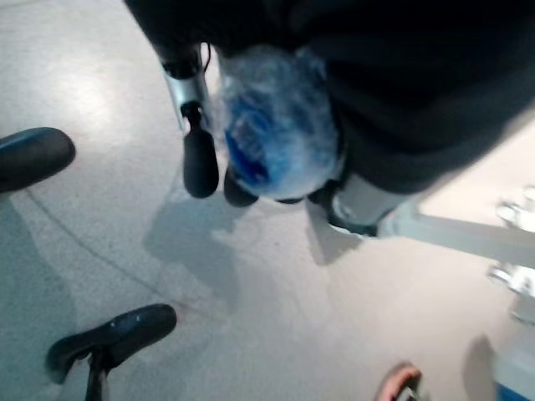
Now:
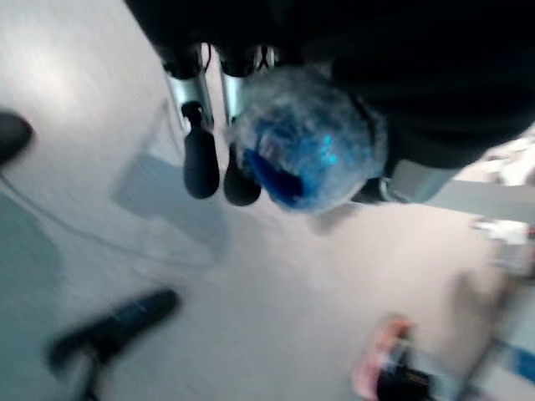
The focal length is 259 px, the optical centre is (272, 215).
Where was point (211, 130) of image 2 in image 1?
on the gripper
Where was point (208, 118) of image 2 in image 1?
on the gripper
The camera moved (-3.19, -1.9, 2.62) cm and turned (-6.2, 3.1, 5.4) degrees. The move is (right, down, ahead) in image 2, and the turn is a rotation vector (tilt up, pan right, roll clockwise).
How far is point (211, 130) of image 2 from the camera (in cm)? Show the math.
In image 1: it moves with the camera, so can't triangulate
Estimated depth ≈ 12.6 cm
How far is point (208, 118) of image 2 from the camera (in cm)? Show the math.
In image 1: it moves with the camera, so can't triangulate
Estimated depth ≈ 12.5 cm
